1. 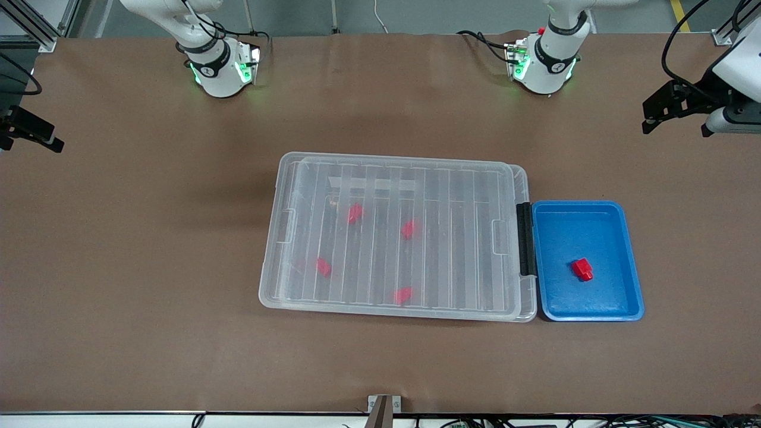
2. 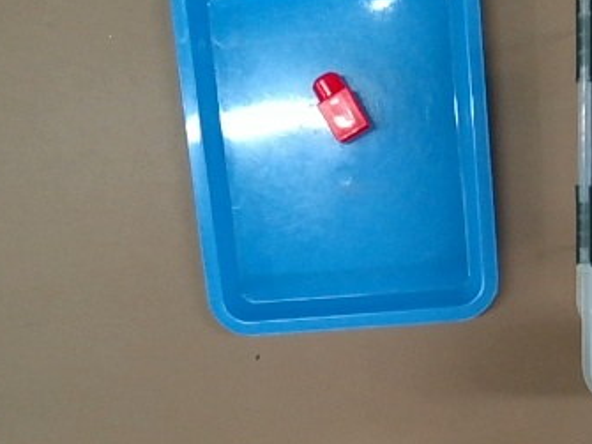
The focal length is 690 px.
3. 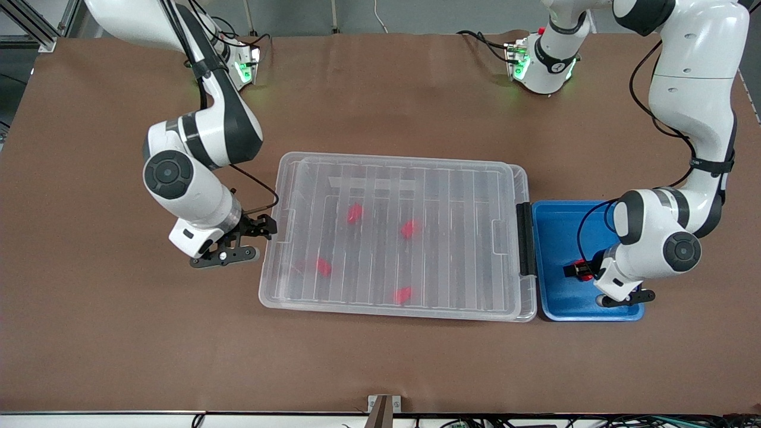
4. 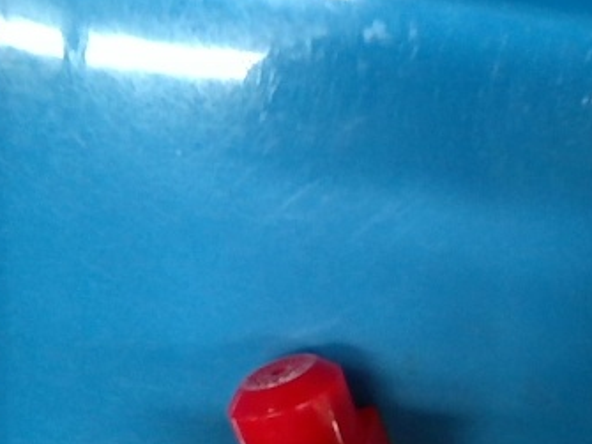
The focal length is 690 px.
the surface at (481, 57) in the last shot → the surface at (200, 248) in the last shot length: 3 in.
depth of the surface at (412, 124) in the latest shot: 6 in.
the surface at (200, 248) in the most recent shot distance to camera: 7 in.
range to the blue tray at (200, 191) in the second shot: 25 in.
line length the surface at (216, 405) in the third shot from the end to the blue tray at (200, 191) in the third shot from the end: 8 in.
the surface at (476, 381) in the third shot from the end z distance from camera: 25 in.
